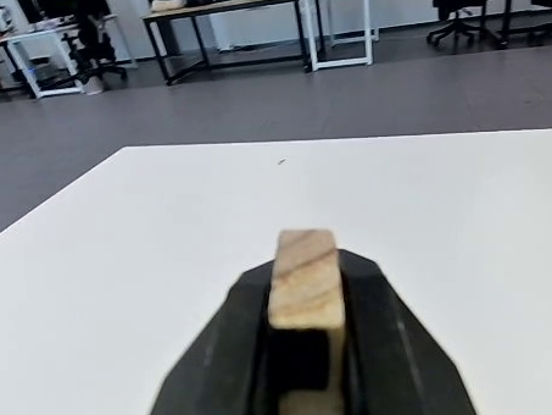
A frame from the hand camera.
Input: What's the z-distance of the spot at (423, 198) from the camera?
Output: ~34.8 cm
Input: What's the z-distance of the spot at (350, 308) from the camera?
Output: ~6.7 cm
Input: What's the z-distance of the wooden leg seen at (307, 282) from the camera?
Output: ~6.9 cm
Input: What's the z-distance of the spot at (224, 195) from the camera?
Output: ~42.7 cm
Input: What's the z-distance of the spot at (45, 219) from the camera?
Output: ~45.8 cm
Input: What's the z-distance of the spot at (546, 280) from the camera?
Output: ~23.5 cm
